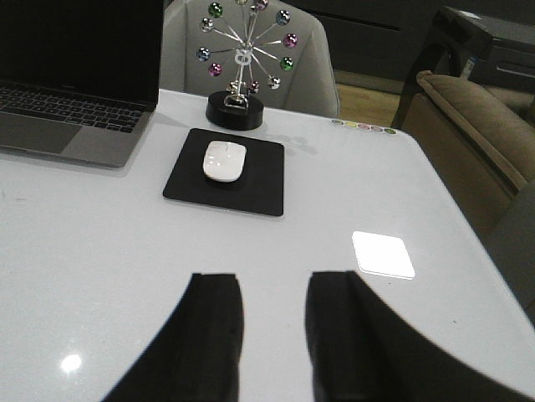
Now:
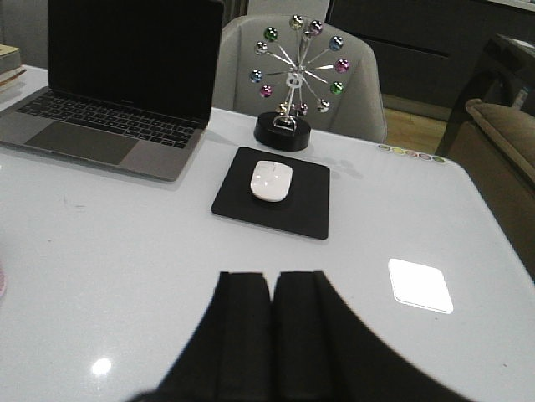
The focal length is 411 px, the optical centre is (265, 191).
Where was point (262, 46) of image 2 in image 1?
[207, 23]
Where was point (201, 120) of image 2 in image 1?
[148, 102]
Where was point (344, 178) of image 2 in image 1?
[299, 155]
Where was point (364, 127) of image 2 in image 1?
[316, 103]
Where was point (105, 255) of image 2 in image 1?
[50, 248]
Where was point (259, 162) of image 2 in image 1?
[211, 143]
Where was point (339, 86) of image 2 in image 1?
[289, 62]
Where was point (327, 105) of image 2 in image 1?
[278, 81]
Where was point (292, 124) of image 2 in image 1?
[243, 102]
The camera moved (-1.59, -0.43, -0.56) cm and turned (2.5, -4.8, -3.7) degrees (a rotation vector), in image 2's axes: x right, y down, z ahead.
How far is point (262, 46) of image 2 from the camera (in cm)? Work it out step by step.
In image 1: (207, 23)
Lens distortion: small
With the camera's turn undone = (207, 23) rotated by (-2.5, 4.8, 3.7) degrees = (253, 42)
Disparity in x = 253 − 262 = -9 px, too small to triangulate
Estimated depth ≈ 71.6 cm
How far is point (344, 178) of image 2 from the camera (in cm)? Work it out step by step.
In image 1: (299, 155)
Lens distortion: small
With the camera's turn undone = (299, 155) rotated by (-2.5, 4.8, 3.7) degrees = (336, 176)
Disparity in x = 336 − 344 = -8 px, too small to triangulate
Estimated depth ≈ 70.5 cm
